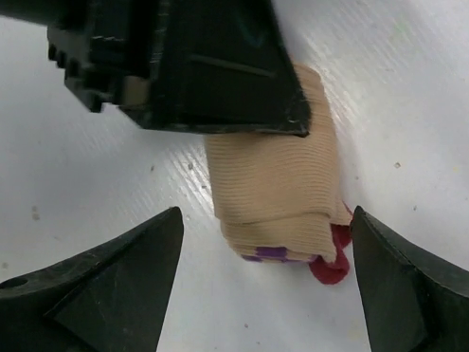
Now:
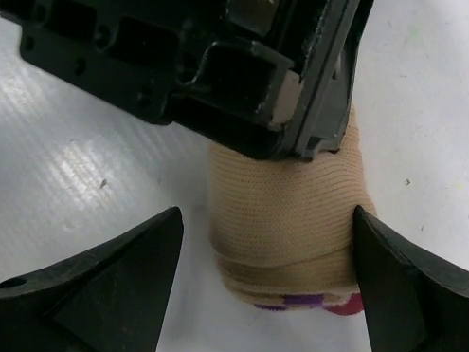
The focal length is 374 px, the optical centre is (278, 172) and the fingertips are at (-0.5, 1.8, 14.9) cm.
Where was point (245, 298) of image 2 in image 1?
[237, 251]
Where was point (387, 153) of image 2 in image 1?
[376, 139]
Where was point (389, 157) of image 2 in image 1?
[379, 143]
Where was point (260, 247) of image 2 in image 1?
[239, 207]
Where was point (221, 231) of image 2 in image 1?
[215, 199]
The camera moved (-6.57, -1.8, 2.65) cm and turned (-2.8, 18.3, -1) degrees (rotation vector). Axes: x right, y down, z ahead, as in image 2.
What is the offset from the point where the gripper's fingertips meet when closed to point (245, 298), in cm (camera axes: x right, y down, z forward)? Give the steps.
In image 1: (237, 251)
Lens distortion: small
Without the rotation = (237, 251) rotated by (2.8, -18.3, 1) degrees = (107, 236)
Shift in x = 107 − 245 = -138 px
Pixels from centre = 107 − 278 = -171 px
Depth = (focal length × move right − pixels from centre × move ahead) ÷ shift = (374 × (-6.57) − (-171) × 2.65) ÷ (-138) = (-2457.18 − (-453.15)) ÷ (-138) = -2004.03 ÷ (-138) = 14.5 cm
Right of the camera = (x − centre x) × depth ÷ focal length = (245 − 278) × 14.5 ÷ 374 = -1.3 cm
Down from the camera = (y − centre y) × depth ÷ focal length = (298 − 172) × 14.5 ÷ 374 = 4.9 cm
Offset = (right, down, depth) − fingertips = (-1.3, 4.9, 14.5) − (-0.5, 1.8, 14.9) = (-0.8, 3.1, -0.4) cm
Between the fingers? maybe
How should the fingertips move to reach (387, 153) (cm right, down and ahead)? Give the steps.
In image 1: (376, 139)
Lens distortion: small
Without the rotation = (376, 139) rotated by (2.8, -18.3, 1) degrees = (255, 122)
Shift in x = 255 − 387 = -132 px
Pixels from centre = 255 − 278 = -23 px
Depth = (focal length × move right − pixels from centre × move ahead) ÷ shift = (374 × (-6.57) − (-23) × 2.65) ÷ (-132) = (-2457.18 − (-60.95)) ÷ (-132) = -2396.23 ÷ (-132) = 18.2 cm
Right of the camera = (x − centre x) × depth ÷ focal length = (387 − 278) × 18.2 ÷ 374 = 5.3 cm
Down from the camera = (y − centre y) × depth ÷ focal length = (153 − 172) × 18.2 ÷ 374 = -0.9 cm
Offset = (right, down, depth) − fingertips = (5.3, -0.9, 18.2) − (-0.5, 1.8, 14.9) = (5.8, -2.7, 3.3) cm
Between the fingers? no
